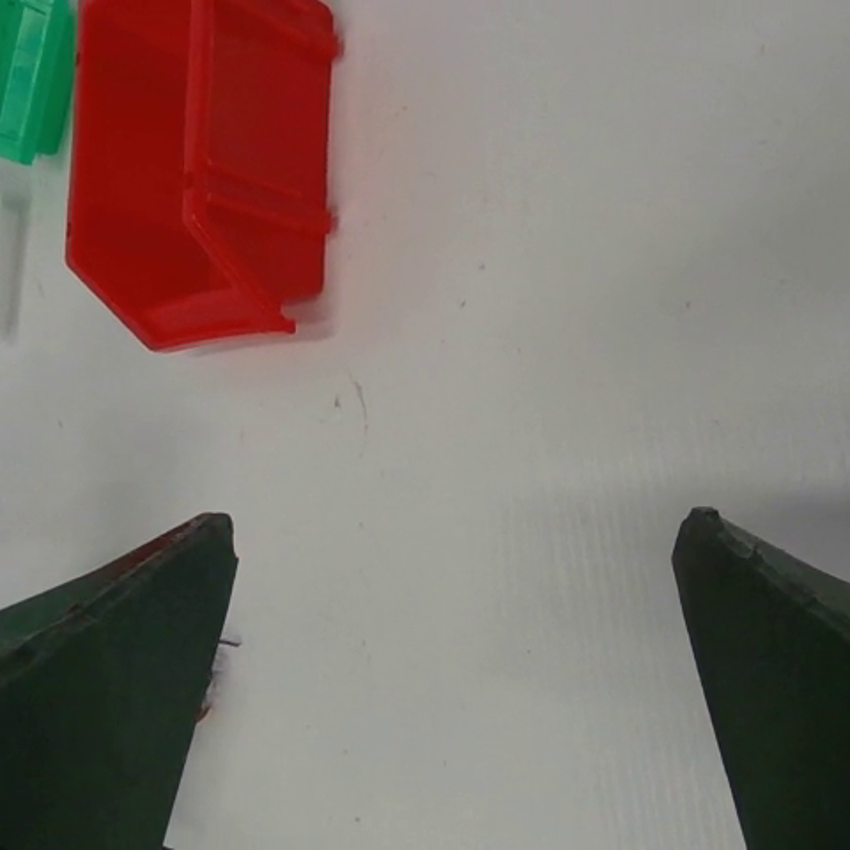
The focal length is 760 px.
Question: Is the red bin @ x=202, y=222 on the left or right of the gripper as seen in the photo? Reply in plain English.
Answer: With the gripper as reference, the red bin @ x=202, y=222 sits to the left.

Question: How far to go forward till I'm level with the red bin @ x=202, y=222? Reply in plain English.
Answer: Moving straight along its axis, the tool tip reaches the level of the red bin @ x=202, y=222 after 0.180 m.

